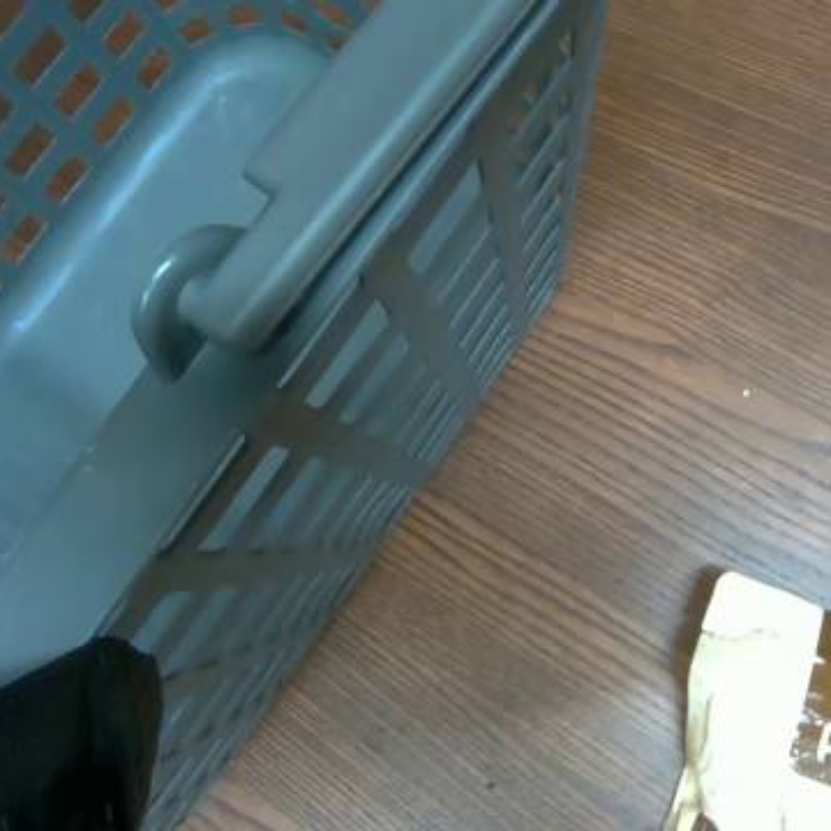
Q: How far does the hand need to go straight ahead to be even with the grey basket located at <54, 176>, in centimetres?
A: about 30.6 centimetres
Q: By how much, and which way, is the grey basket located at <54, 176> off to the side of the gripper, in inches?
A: left 8.7 inches
